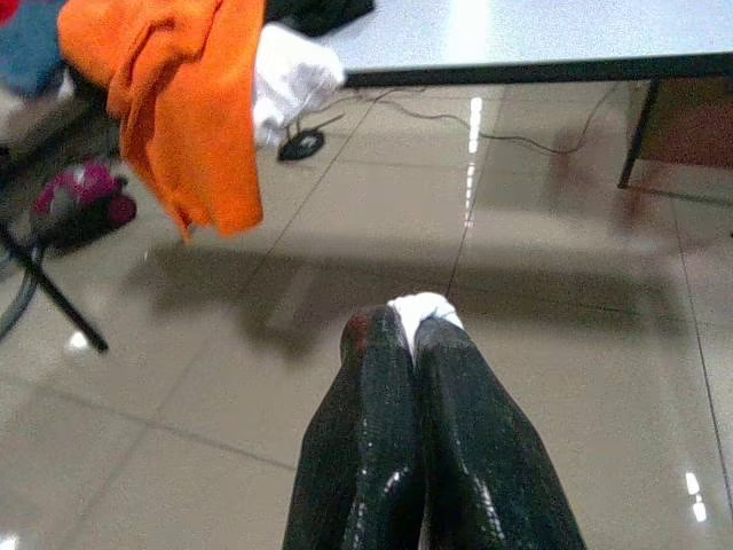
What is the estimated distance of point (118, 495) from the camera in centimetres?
88.0

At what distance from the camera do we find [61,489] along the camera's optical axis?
2.965 ft

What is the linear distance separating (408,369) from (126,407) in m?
1.105

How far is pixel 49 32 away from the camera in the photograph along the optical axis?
534 mm

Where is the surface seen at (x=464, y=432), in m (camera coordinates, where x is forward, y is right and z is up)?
(0.062, 0.013, -0.021)

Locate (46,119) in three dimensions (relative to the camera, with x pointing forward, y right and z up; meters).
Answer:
(0.584, -0.407, 0.196)

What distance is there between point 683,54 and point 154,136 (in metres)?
0.525

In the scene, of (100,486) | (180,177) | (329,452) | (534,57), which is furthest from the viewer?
(100,486)

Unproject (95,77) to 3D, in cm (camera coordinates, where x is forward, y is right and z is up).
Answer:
(49.8, -29.5, 21.3)

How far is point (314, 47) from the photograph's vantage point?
46.4 centimetres

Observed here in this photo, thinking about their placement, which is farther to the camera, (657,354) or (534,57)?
(657,354)

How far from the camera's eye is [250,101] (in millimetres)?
473

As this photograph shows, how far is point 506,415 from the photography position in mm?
66

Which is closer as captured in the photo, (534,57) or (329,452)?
(329,452)

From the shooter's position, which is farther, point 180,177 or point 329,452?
point 180,177

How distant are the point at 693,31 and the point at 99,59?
0.581 metres

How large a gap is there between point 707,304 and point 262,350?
973mm

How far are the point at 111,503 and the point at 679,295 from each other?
123.5 centimetres

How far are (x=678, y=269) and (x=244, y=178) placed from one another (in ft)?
3.310

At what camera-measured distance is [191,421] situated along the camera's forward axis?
961mm

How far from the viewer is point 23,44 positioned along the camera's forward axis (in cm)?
53.7

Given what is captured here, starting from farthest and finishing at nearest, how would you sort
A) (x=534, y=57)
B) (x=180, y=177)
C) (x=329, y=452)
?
(x=180, y=177) > (x=534, y=57) > (x=329, y=452)

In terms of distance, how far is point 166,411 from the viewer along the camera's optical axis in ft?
3.223
